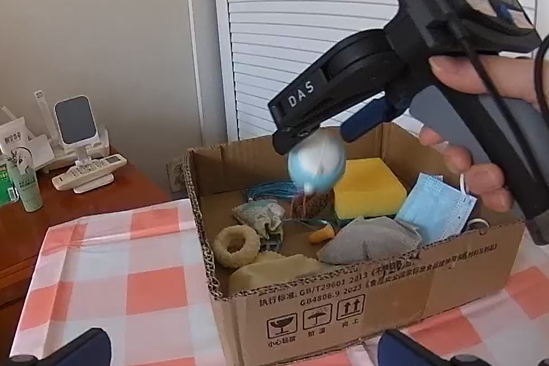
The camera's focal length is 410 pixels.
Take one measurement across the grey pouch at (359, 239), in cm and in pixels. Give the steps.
Actual span: about 7.6 cm
Edges: (324, 245), (414, 231)
Apparent span = sqrt((414 - 324)^2 + (245 - 231)^2) = 91 px
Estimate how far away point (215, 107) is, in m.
1.022
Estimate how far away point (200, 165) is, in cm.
44.1
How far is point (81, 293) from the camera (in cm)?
35.7
